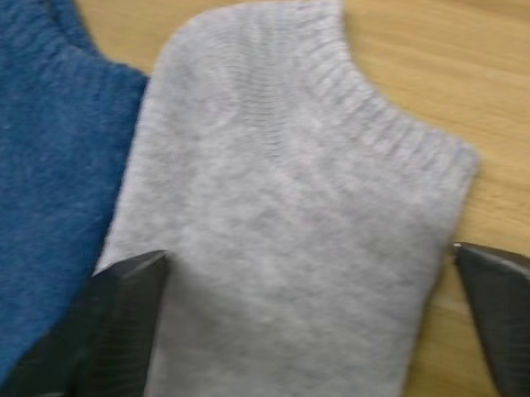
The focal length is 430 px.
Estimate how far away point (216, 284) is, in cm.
9.9
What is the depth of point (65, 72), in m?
0.12
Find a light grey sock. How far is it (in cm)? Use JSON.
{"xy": [302, 202], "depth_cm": 10.1}
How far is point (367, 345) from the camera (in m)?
0.09
